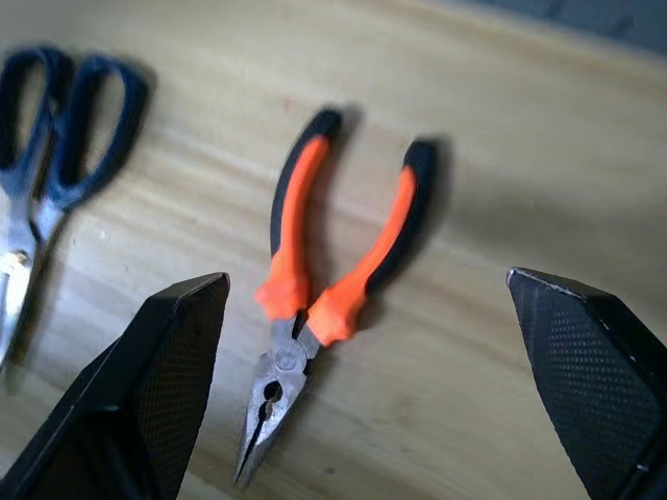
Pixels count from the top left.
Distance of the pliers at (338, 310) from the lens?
~16.4 cm.

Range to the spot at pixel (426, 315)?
~17.0 cm.

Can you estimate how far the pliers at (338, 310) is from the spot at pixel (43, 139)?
~17.4 cm.

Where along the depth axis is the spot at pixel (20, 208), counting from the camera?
~20.5 cm.

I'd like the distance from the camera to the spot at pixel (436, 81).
~17.6 cm.

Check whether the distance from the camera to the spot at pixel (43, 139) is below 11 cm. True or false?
False.

